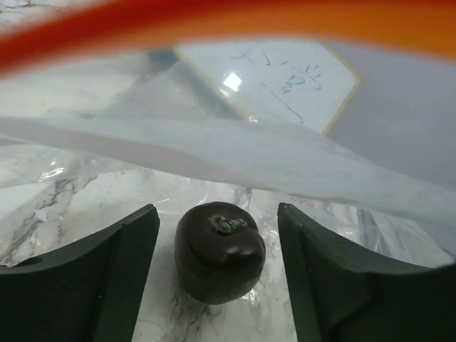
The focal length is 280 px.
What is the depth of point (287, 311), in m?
0.239
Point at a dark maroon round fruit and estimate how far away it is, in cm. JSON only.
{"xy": [219, 253], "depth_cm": 14.4}
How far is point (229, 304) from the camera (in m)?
0.207
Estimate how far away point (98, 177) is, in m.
0.202
